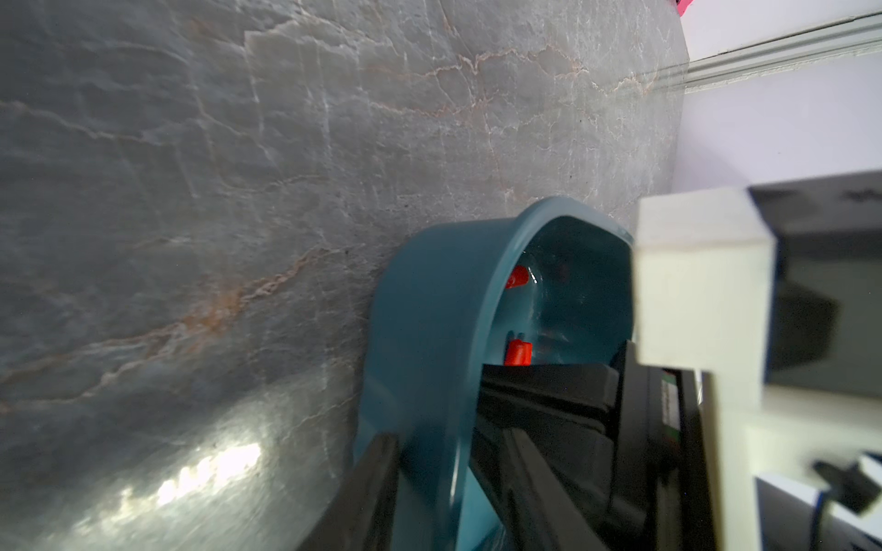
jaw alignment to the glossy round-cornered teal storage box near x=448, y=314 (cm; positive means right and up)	[+0.1, +3.6]
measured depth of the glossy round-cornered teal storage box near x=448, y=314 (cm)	9.1
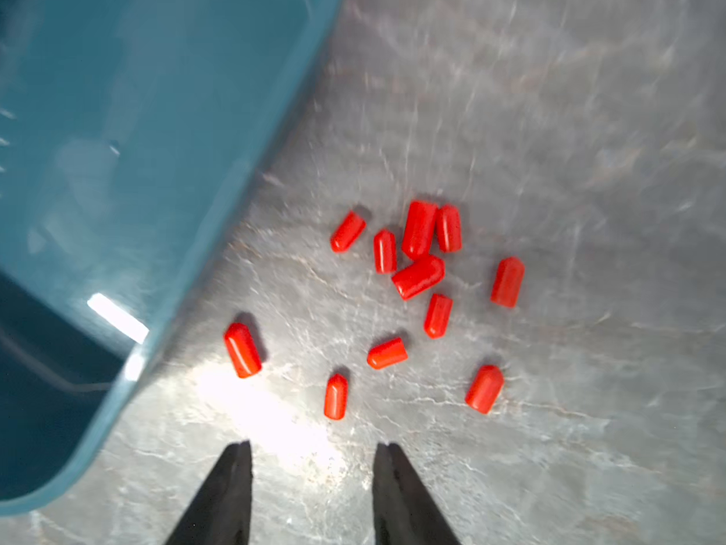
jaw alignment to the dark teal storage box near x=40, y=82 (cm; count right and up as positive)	[-13.3, +7.0]
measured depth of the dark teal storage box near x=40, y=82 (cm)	19.2
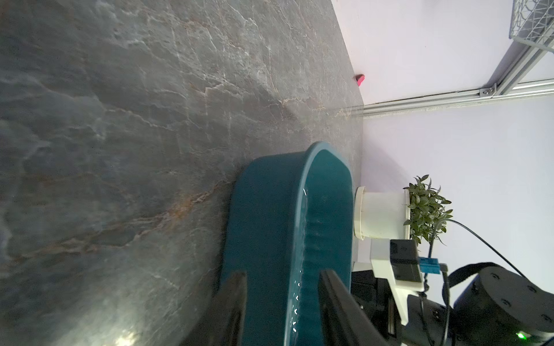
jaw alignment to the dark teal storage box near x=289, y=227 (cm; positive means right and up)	[+0.6, +1.3]
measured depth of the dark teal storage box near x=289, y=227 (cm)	10.8
